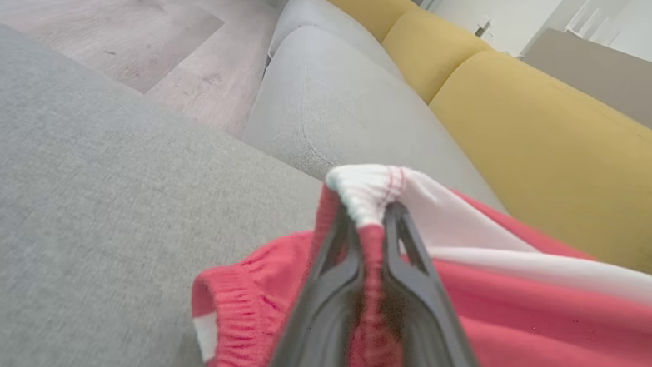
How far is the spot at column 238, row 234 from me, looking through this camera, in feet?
0.9 ft
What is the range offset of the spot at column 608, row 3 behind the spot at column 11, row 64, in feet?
4.4 ft
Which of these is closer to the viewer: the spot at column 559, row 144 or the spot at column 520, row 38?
The spot at column 559, row 144
